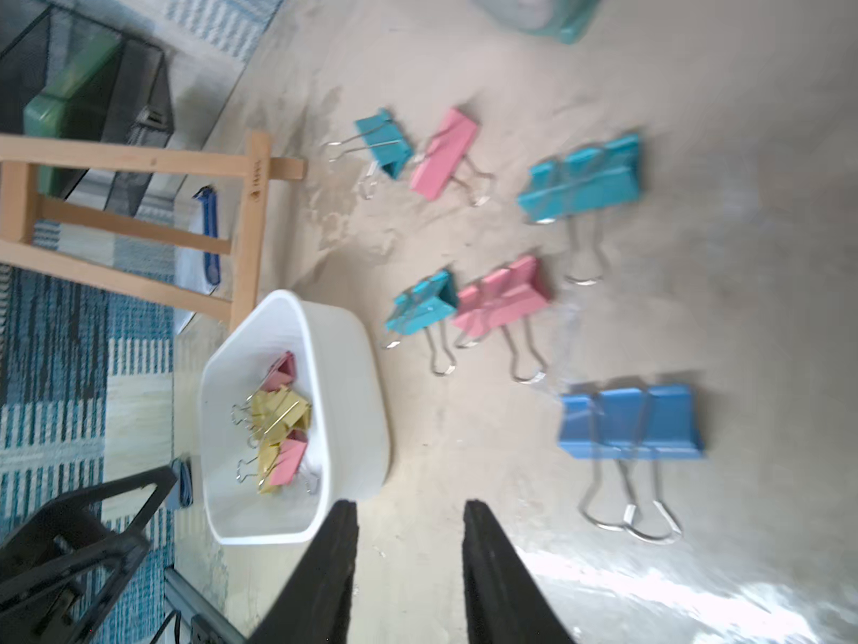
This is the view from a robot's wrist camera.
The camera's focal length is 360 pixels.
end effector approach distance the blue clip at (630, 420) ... 0.057 m
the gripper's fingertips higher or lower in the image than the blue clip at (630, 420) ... lower
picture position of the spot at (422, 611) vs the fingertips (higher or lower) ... lower
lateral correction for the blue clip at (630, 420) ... right
